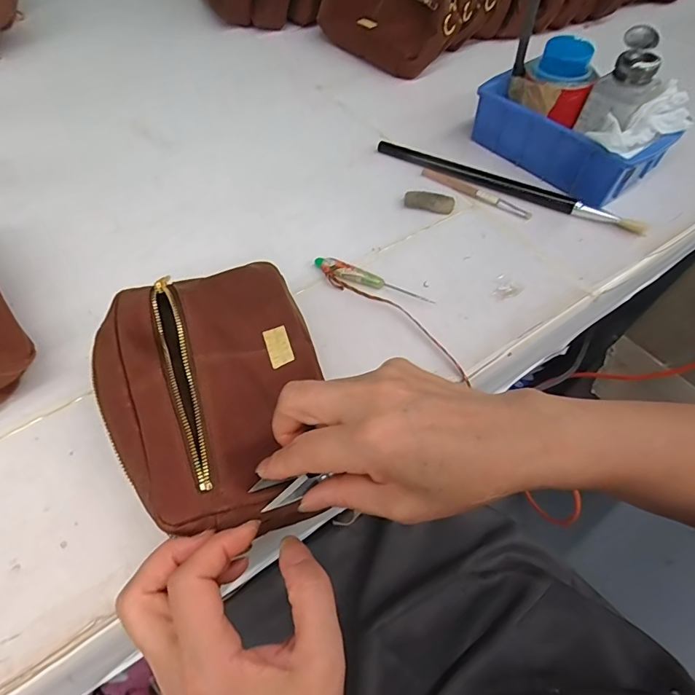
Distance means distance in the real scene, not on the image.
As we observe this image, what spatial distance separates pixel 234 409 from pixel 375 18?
652 mm

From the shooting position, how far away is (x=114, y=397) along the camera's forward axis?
274mm

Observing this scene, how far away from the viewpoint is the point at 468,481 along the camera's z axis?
0.677 feet

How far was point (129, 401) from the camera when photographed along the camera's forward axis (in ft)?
0.889

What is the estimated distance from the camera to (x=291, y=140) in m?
0.554

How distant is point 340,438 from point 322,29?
0.747m

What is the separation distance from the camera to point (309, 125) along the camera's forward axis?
574mm

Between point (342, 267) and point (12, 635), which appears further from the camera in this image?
point (342, 267)

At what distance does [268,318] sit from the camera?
1.000ft

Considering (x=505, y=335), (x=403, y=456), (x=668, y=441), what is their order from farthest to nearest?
1. (x=505, y=335)
2. (x=668, y=441)
3. (x=403, y=456)

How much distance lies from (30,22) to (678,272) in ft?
3.744

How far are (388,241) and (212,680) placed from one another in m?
0.374

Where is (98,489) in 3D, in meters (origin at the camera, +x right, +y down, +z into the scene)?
(-0.167, 0.096, 0.301)

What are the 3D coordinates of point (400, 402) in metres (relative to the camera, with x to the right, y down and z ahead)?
(0.024, 0.025, 0.206)

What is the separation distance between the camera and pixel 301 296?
1.347 ft

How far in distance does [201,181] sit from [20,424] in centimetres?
30.6

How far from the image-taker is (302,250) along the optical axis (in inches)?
17.23

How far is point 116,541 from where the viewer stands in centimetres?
28.2

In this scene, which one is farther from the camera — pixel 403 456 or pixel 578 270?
pixel 578 270

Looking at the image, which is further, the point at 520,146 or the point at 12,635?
the point at 520,146

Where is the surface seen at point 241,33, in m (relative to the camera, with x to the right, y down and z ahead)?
(-0.178, -0.526, 0.750)

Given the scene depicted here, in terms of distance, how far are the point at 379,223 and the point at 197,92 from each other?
0.388m

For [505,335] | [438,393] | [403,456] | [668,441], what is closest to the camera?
[403,456]
